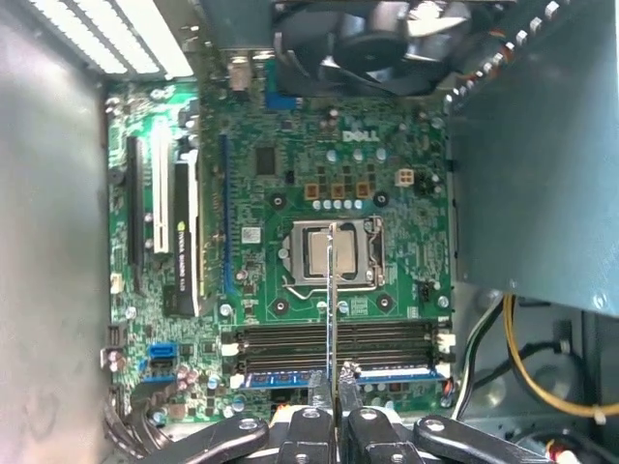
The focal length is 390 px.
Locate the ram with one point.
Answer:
[331, 301]

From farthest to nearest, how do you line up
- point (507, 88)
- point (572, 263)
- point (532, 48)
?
point (507, 88) → point (532, 48) → point (572, 263)

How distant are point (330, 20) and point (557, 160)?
12.2 centimetres

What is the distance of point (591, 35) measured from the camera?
155 millimetres

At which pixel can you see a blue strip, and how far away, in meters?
(281, 378), 0.253 meters

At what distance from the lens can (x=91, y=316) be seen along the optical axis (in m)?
0.248

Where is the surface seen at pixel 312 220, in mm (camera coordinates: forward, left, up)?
(272, -3, 12)

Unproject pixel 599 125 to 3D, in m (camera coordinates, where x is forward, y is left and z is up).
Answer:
(0.152, -0.117, 0.045)

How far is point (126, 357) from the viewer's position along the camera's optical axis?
265 millimetres

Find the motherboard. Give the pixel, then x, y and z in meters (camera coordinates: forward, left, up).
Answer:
(291, 185), at (0.275, 0.012, 0.037)

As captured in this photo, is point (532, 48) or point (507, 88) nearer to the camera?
point (532, 48)

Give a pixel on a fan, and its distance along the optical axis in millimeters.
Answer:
(387, 33), 167 millimeters

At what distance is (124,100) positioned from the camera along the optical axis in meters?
0.272

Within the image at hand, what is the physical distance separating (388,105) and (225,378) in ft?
0.754

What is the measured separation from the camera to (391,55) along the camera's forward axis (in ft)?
0.600

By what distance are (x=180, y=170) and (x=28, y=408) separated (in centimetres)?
14.1

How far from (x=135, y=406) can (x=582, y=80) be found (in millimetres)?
282

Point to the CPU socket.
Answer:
[339, 253]

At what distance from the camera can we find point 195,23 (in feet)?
0.671

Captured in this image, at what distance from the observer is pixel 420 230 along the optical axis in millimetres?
281

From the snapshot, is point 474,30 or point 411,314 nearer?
point 474,30

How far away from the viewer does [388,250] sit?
27.9 centimetres
